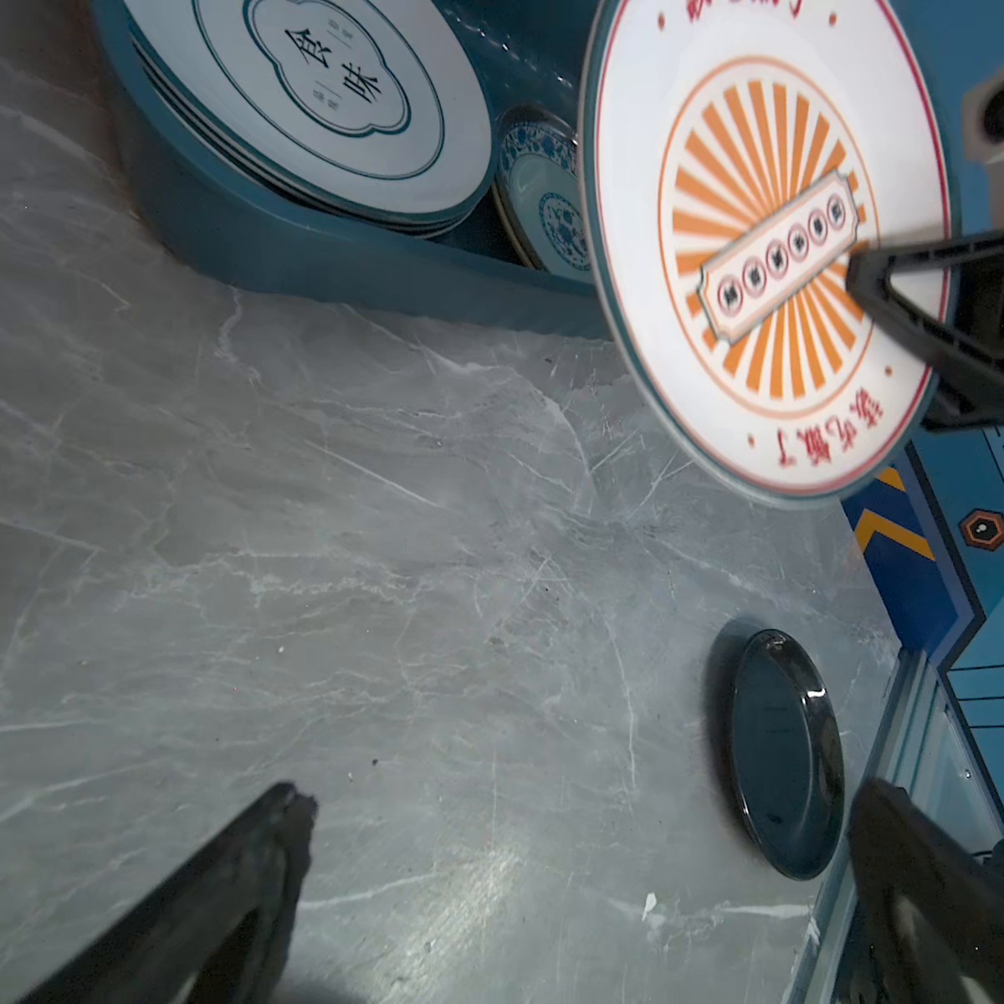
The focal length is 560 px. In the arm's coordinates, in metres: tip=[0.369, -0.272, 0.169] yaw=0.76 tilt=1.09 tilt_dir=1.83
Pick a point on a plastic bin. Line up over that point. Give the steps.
Plastic bin: at (320, 260)
Spot straight below the gripper: (274, 794)
Offset right in the picture ≈ -0.034 m, after correcting for the viewing angle (in raw pixels, the point is right of the landing spot)
Offset up in the picture ≈ 0.170 m
Picture right, in the arm's axes = (cos(yaw), sin(yaw)) = (cos(0.76), sin(0.76)) = (0.725, 0.689)
Picture up, in the arm's axes = (-sin(yaw), cos(yaw)) = (-0.689, 0.725)
Move = offset right × picture right + offset up × picture up = -0.034 × (0.725, 0.689) + 0.170 × (-0.689, 0.725) = (-0.142, 0.100) m
New position = tip + move = (0.369, -0.272) + (-0.142, 0.100) = (0.227, -0.172) m
Distance to move = √((-0.142)² + 0.100²) = 0.174 m
Already lined up (within 0.02 m)? 0.174 ≥ 0.02, so no
